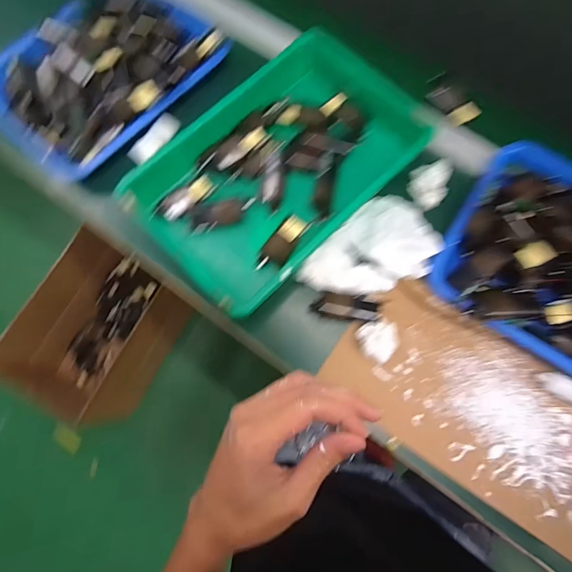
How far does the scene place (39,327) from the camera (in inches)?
39.66

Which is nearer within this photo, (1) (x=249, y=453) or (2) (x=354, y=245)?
(1) (x=249, y=453)

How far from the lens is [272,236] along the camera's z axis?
47.8cm

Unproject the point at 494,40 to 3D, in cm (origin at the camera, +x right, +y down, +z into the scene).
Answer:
(60.2, -70.9, 98.8)

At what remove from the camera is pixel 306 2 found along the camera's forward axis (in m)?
1.299

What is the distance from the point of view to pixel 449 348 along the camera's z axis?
0.444 meters

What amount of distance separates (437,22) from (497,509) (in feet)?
4.431

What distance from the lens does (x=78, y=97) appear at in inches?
19.62

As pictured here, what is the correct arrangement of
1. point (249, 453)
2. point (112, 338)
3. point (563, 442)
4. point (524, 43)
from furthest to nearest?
point (112, 338)
point (524, 43)
point (563, 442)
point (249, 453)

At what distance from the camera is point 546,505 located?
15.56 inches

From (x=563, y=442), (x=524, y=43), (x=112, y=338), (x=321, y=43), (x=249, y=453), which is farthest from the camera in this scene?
(x=112, y=338)

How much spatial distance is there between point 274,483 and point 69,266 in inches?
41.79

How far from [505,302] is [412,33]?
46.63 inches

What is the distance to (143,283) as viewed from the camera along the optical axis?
46.67 inches

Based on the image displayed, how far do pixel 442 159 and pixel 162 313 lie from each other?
902 mm

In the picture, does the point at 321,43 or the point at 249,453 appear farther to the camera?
the point at 321,43

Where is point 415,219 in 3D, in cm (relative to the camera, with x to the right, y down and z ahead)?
(18.0, -9.3, 47.4)

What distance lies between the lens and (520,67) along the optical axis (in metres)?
0.938

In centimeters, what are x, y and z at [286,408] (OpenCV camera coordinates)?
(0.0, 7.4, 20.8)

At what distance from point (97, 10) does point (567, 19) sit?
1.028 m

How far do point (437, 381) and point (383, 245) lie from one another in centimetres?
18.9

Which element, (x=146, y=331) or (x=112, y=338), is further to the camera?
(x=112, y=338)

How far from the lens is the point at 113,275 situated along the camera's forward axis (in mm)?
1189
